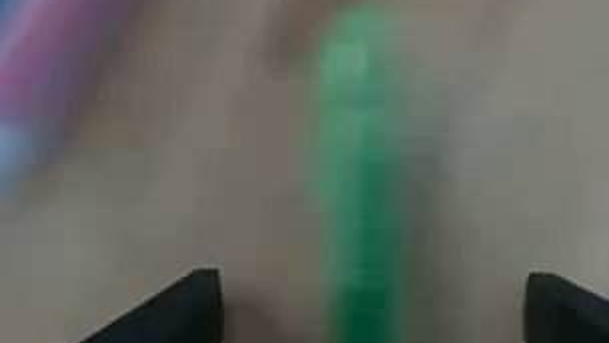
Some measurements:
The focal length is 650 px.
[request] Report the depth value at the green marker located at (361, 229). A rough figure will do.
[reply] The camera is 4in from the green marker located at (361, 229).
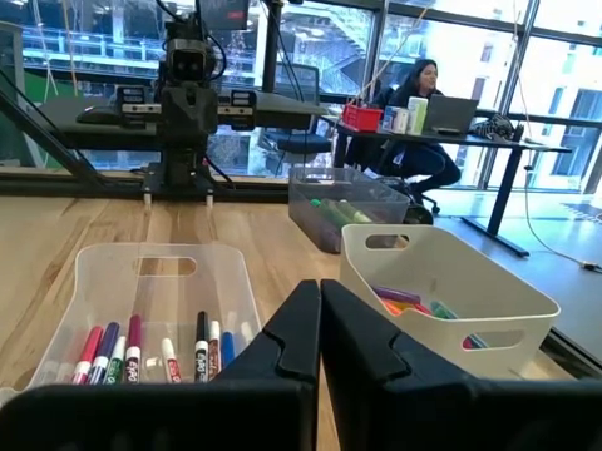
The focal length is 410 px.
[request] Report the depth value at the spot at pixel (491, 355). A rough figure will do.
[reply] The camera is 13in from the spot at pixel (491, 355).
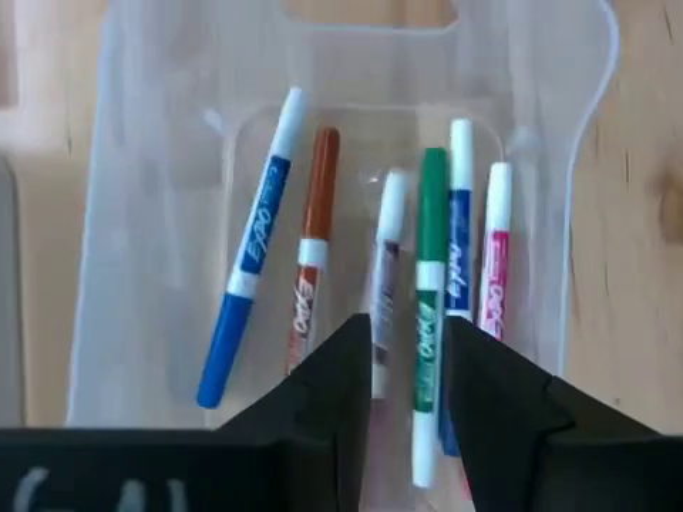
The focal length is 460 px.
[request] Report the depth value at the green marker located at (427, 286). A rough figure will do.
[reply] The camera is 7in from the green marker located at (427, 286).
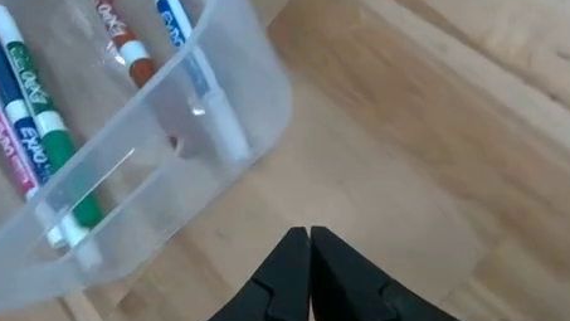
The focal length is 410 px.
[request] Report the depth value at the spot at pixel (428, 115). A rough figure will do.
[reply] The camera is 6in from the spot at pixel (428, 115).
